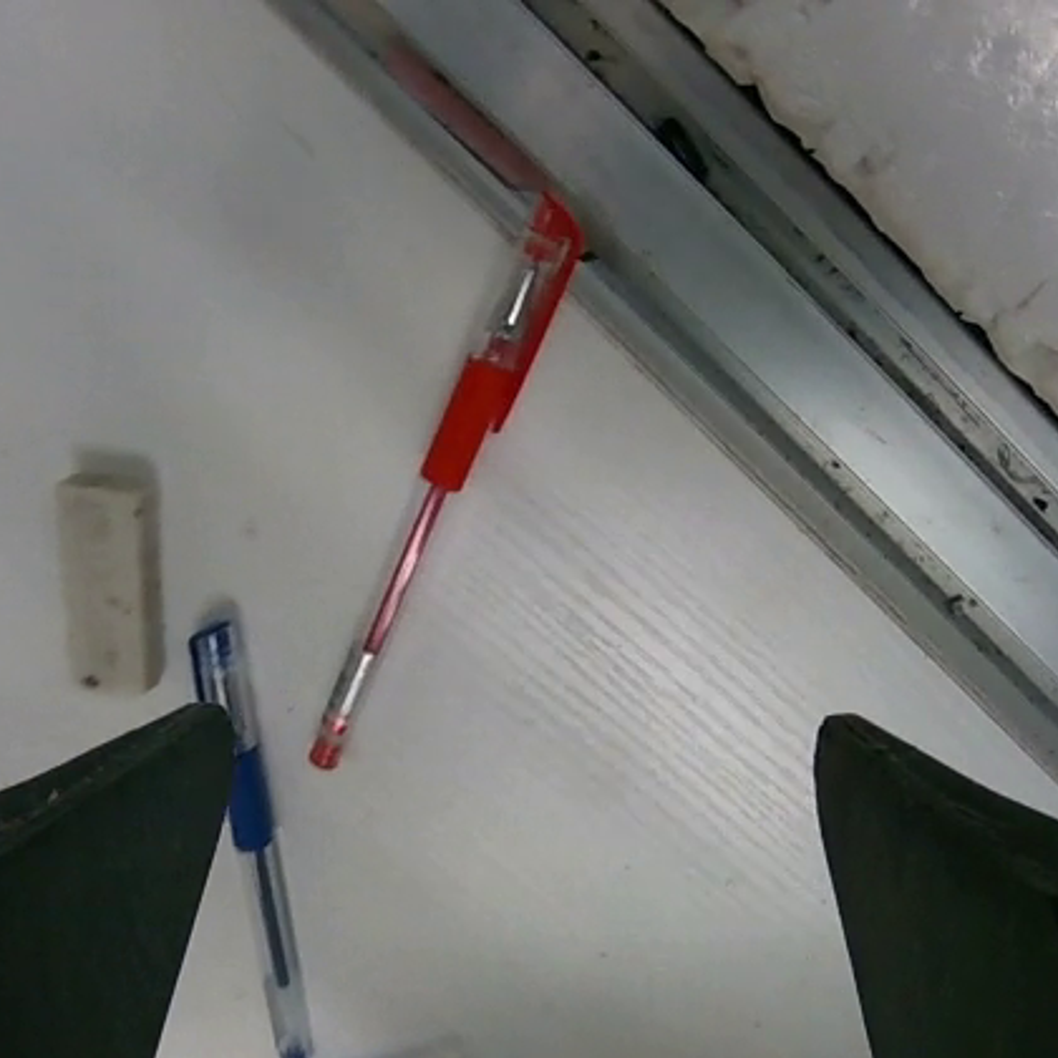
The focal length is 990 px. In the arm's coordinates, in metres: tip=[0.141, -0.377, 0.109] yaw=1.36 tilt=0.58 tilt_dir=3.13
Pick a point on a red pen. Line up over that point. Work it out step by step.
Red pen: pixel (489, 384)
Going straight down, the gripper lands at: (579, 578)
Offset right in the picture ~ -0.018 m
Offset up in the picture ~ 0.045 m
Picture right, in the arm's axes = (cos(yaw), sin(yaw)) = (cos(1.36), sin(1.36)) = (0.209, 0.978)
Picture up, in the arm's axes = (-sin(yaw), cos(yaw)) = (-0.978, 0.209)
Move = offset right * picture right + offset up * picture up = -0.018 * (0.209, 0.978) + 0.045 * (-0.978, 0.209) = (-0.048, -0.008) m
Goal = tip + move = (0.141, -0.377) + (-0.048, -0.008) = (0.093, -0.385) m
Distance to move = sqrt((-0.048)**2 + (-0.008)**2) = 0.049 m
Lined up to begin with (within 0.02 m)? 0.049 >= 0.02, so no
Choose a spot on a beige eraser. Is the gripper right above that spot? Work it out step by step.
Beige eraser: pixel (102, 510)
Going straight down, the gripper lands at: (579, 578)
Offset right in the picture ~ -0.110 m
Offset up in the picture ~ 0.016 m
Picture right, in the arm's axes = (cos(yaw), sin(yaw)) = (cos(1.36), sin(1.36)) = (0.209, 0.978)
Picture up, in the arm's axes = (-sin(yaw), cos(yaw)) = (-0.978, 0.209)
Move = offset right * picture right + offset up * picture up = -0.110 * (0.209, 0.978) + 0.016 * (-0.978, 0.209) = (-0.039, -0.104) m
Goal = tip + move = (0.141, -0.377) + (-0.039, -0.104) = (0.102, -0.481) m
Distance to move = sqrt((-0.039)**2 + (-0.104)**2) = 0.111 m
Lined up (within 0.02 m)? 0.111 >= 0.02, so no
